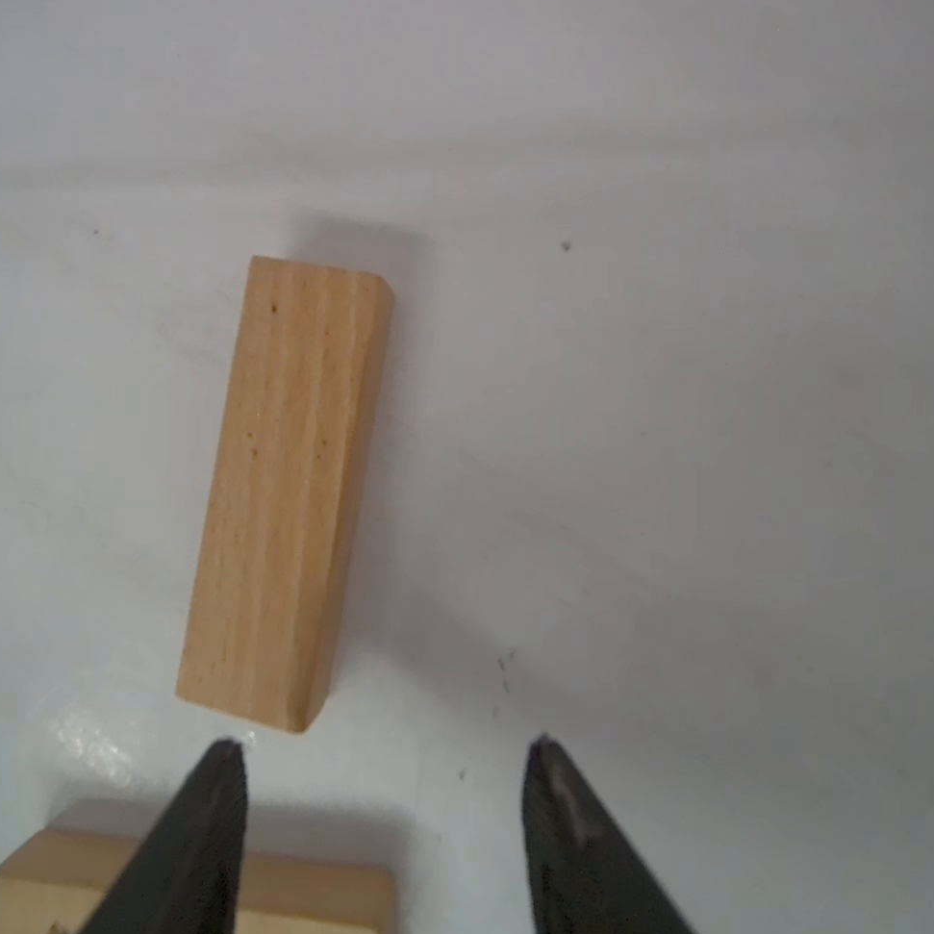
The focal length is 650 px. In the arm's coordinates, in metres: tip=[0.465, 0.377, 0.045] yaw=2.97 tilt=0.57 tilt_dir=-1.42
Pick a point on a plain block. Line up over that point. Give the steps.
Plain block: pixel (288, 492)
Where the gripper would land: (401, 703)
Gap right in the picture ≈ -0.017 m
Gap up in the picture ≈ 0.038 m
Picture right, in the arm's axes = (cos(yaw), sin(yaw)) = (cos(2.97), sin(2.97)) = (-0.985, 0.171)
Picture up, in the arm's axes = (-sin(yaw), cos(yaw)) = (-0.171, -0.985)
Move = gap right × picture right + gap up × picture up = -0.017 × (-0.985, 0.171) + 0.038 × (-0.171, -0.985) = (0.010, -0.040) m
Goal = tip + move = (0.465, 0.377) + (0.010, -0.040) = (0.475, 0.337) m
Distance to move = √(0.010² + (-0.040)²) = 0.041 m
Lined up to begin with (within 0.02 m)? 0.041 ≥ 0.02, so no
